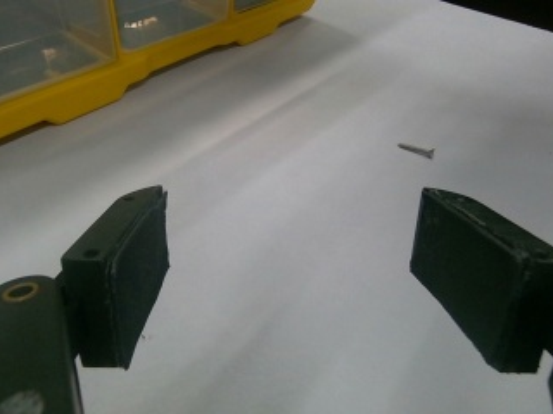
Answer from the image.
### Tell me how far it is between pixel (512, 368) and the small screw at (420, 150). A rough figure will do. Say it as you would aloud.
Twenty-two centimetres

### Tell me how far it is between pixel (341, 371) and pixel (159, 385). A rough figure will do. Say it as you would aloud.
Seven centimetres

### Tell me how far it is between pixel (40, 104) and pixel (541, 366). A rough figure will do. Say it as you would aloud.
Thirty centimetres

### Tell me how far it is between pixel (156, 280) and pixel (225, 106). A rough figure will do. Say it as you would aloud.
Twenty-two centimetres

### What depth does the camera see the small screw at (420, 150) at? A rough figure will do. Say it as you would aloud.
Twenty-eight centimetres

### Need the farther of pixel (156, 280) and pixel (159, 385) from the camera.
Pixel (159, 385)

### What's the depth to pixel (40, 104)? A rough figure will do. Say it as you would aloud.
Twenty-two centimetres

### How far is pixel (225, 106) from me, looking through this camera? A rough figure will do. Say it as you would aloud.
Twenty-nine centimetres

